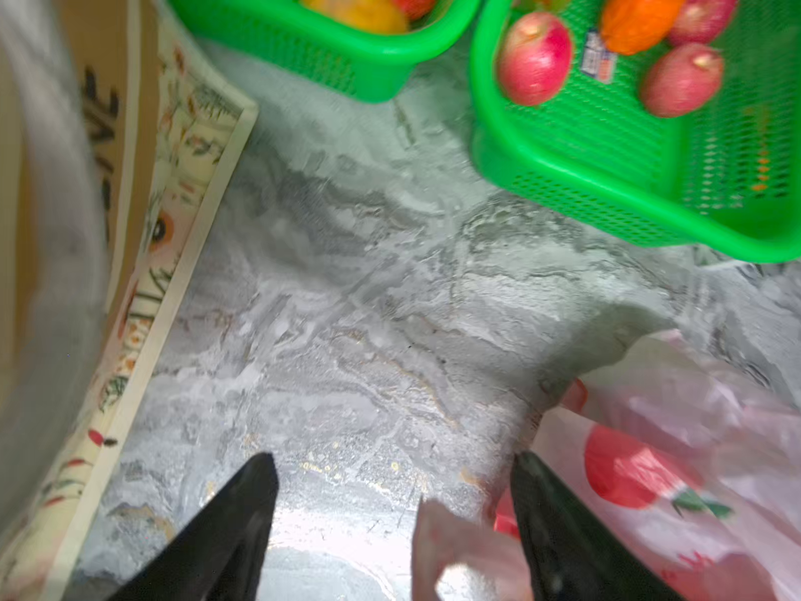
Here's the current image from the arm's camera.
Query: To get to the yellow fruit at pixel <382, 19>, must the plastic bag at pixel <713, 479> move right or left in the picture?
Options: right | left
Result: left
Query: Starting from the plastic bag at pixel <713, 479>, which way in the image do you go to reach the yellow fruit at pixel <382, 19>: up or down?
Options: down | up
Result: up
